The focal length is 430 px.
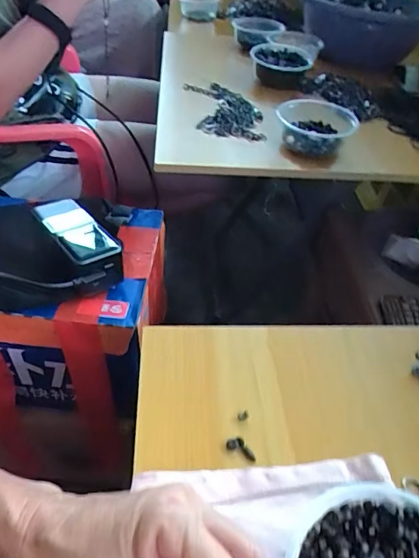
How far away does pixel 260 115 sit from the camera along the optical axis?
669 mm

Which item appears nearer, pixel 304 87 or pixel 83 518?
pixel 83 518

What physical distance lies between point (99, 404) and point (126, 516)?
14.55 inches

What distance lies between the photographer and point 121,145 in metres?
0.837

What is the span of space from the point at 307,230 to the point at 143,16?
2.503ft

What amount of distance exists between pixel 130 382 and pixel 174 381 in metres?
0.139

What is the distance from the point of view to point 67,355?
49.2 cm

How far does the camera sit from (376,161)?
0.627 metres

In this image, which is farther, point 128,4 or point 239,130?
point 128,4

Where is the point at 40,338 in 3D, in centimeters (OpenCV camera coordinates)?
(-18.4, 6.5, 47.2)

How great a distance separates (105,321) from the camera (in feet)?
1.469

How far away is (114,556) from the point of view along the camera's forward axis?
20.7 centimetres

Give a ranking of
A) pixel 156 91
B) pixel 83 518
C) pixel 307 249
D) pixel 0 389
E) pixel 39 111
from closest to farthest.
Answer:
pixel 83 518 → pixel 0 389 → pixel 39 111 → pixel 307 249 → pixel 156 91

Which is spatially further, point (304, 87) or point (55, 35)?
point (304, 87)

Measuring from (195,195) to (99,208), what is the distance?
39.8 cm

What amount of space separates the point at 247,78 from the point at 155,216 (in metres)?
0.343

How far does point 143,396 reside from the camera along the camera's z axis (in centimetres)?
40.2

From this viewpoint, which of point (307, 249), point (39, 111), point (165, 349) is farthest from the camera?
point (307, 249)

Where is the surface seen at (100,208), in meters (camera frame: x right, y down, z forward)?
(-0.138, -0.089, 0.552)

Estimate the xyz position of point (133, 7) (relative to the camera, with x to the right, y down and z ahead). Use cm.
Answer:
(-18.9, -67.9, 108.6)

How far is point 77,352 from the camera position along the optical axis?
0.486 metres

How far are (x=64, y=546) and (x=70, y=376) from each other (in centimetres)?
32.9

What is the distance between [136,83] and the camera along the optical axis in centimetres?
102.4
